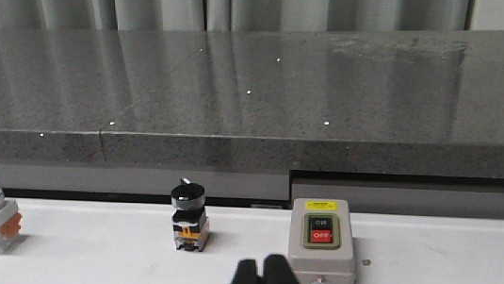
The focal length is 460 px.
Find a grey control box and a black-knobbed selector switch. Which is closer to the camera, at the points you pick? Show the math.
Grey control box: pixel (322, 259), depth ≈ 39.6 cm
Black-knobbed selector switch: pixel (190, 217), depth ≈ 47.1 cm
Comparison: 39.6 < 47.1
Answer: grey control box
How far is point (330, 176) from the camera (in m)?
0.544
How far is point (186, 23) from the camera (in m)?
1.082
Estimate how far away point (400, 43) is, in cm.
90.9
